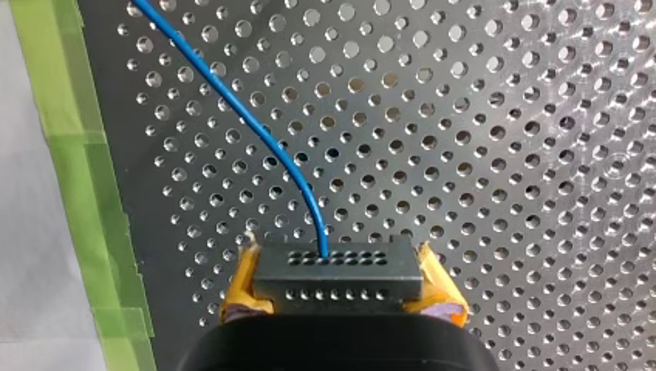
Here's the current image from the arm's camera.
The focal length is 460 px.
Need the camera-distance difference: the point at (x=25, y=34) minus the point @ (x=338, y=274). (in inches) -> 6.2
How far is the point at (x=523, y=30) from me, looking through this camera? (in inches) -> 10.3
How far away from the viewer does the point at (x=11, y=82) sit? (in inches) -> 11.4
Tell me the distance from the viewpoint to the point at (x=144, y=88). (in inches) -> 11.2
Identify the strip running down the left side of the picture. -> It is a strip of light green tape.
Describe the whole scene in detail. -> A shiny metal surface covered with round holes fills most of the view, with green tape and a pale area along the left side. At the bottom, a dark gray block with rows of holes sits between two yellowish-orange gripper fingers, above a rounded black shape. A thin blue cable curves from the top left down to the block.
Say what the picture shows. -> A gripper with yellowish-orange fingers is at a dark gray block with rows of holes, which a blue cable reaches, over a perforated metal surface.
